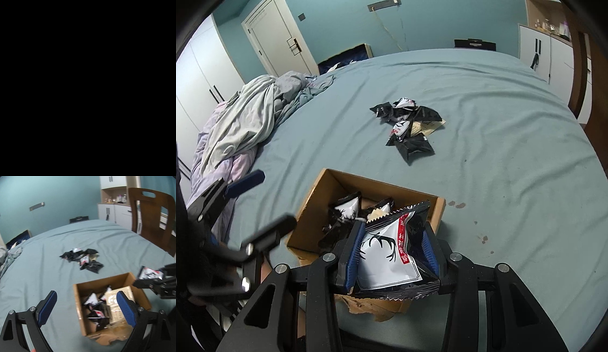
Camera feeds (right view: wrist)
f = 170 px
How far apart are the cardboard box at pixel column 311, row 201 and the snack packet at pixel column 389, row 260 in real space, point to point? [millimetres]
172 mm

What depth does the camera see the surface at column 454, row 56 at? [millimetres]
553 mm

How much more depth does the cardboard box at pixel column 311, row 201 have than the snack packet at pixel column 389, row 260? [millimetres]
130 mm

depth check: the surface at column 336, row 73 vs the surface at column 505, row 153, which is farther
the surface at column 336, row 73

